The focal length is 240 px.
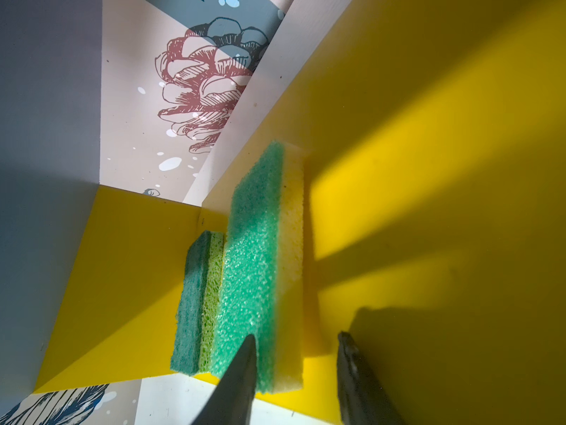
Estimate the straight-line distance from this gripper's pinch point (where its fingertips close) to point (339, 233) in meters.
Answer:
0.048

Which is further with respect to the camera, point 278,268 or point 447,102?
point 278,268

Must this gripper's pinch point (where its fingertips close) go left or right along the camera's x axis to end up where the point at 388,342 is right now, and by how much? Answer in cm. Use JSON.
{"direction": "right", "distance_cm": 3.1}

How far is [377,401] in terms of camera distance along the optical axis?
0.062 m

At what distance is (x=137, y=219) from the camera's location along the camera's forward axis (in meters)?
0.314

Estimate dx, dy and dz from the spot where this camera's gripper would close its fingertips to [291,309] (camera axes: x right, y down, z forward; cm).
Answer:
(-0.2, -0.8, 1.6)

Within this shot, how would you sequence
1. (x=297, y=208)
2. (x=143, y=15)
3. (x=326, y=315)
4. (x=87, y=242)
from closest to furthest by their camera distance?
1. (x=326, y=315)
2. (x=297, y=208)
3. (x=87, y=242)
4. (x=143, y=15)

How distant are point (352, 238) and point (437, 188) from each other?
1.55 inches

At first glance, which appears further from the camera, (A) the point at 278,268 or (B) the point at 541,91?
(A) the point at 278,268

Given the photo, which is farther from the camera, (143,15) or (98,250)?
(143,15)

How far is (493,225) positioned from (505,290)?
1.6 cm

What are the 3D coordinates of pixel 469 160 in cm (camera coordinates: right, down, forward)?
(5.8, -1.5, 7.0)

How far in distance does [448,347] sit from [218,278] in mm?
198

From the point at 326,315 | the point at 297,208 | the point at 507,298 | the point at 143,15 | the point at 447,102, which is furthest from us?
the point at 143,15

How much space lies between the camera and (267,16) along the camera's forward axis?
0.999ft

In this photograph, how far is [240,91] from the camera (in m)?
0.389

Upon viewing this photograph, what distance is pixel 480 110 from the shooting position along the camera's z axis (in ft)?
0.230

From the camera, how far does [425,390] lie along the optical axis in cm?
7.1

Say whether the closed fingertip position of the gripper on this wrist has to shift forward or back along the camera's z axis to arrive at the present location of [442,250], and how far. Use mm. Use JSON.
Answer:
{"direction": "back", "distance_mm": 23}

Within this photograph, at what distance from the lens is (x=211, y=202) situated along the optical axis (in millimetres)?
317

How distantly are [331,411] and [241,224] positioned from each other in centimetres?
10.1

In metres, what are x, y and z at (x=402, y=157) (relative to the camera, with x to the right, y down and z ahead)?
(0.047, -0.020, 0.091)

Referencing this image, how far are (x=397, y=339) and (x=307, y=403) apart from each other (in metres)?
0.058

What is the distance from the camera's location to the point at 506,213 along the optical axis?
6.1 centimetres

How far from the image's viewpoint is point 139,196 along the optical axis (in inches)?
12.79

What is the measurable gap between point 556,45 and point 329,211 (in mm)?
89

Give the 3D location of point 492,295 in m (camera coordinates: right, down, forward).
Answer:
(0.057, 0.021, 0.061)
